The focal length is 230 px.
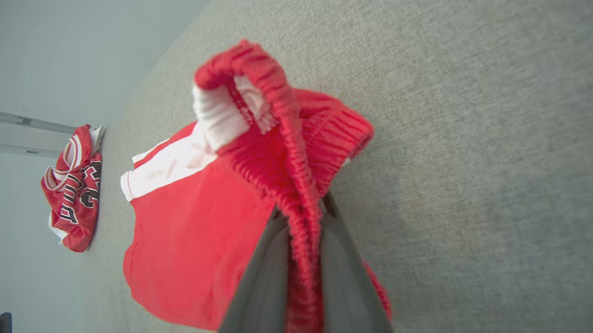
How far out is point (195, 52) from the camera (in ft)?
0.83

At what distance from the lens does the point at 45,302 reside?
673mm

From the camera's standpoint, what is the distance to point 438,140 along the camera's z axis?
104 millimetres

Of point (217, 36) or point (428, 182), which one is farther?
point (217, 36)

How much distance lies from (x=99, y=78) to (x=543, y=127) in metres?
0.97

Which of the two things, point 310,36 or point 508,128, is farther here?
point 310,36

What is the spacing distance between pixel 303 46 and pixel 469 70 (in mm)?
100

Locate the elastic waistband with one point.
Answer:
(297,152)

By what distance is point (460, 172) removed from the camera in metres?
0.10

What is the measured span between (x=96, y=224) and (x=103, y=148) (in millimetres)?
149

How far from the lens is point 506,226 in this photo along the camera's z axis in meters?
0.09

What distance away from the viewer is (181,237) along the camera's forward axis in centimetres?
19.6

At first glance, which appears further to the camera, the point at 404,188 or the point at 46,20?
the point at 46,20

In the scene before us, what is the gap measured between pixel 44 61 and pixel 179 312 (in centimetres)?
82.3

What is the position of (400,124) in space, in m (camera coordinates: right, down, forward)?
(0.052, -0.020, 0.114)

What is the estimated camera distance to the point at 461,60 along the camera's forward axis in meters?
0.10

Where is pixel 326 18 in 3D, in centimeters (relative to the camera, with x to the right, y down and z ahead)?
(2.0, -9.7, 14.9)

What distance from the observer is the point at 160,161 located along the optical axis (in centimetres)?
22.3
